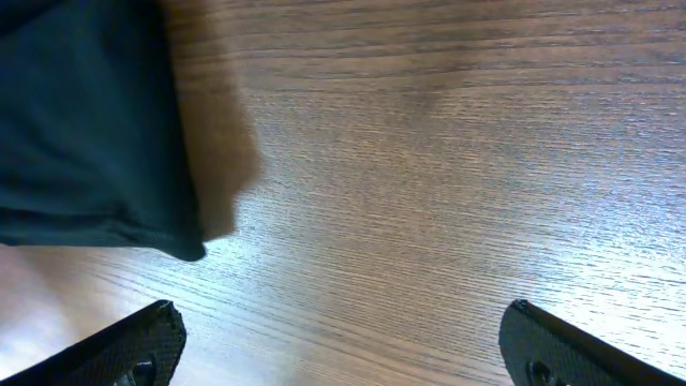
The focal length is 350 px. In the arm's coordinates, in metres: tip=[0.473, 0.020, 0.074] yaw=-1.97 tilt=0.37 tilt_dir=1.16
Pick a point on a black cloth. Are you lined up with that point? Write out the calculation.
Black cloth: at (97, 188)
Spot straight below the gripper: (403, 199)
Error right in the picture ≈ -0.212 m
Error up in the picture ≈ -0.027 m, ignoring height (the point only appears above the landing spot because of the viewpoint)
Picture right, in the arm's axes = (cos(yaw), sin(yaw)) = (cos(-1.97), sin(-1.97)) = (-0.389, -0.921)
Picture up, in the arm's axes = (-sin(yaw), cos(yaw)) = (0.921, -0.389)
Move = error right · picture right + error up · picture up = -0.212 · (-0.389, -0.921) + (-0.027) · (0.921, -0.389) = (0.058, 0.206) m
Target = tip + move = (0.473, 0.020) + (0.058, 0.206) = (0.531, 0.226) m
Distance to move = √(0.058² + 0.206²) = 0.214 m
Lined up (within 0.02 m)? 0.214 ≥ 0.02, so no
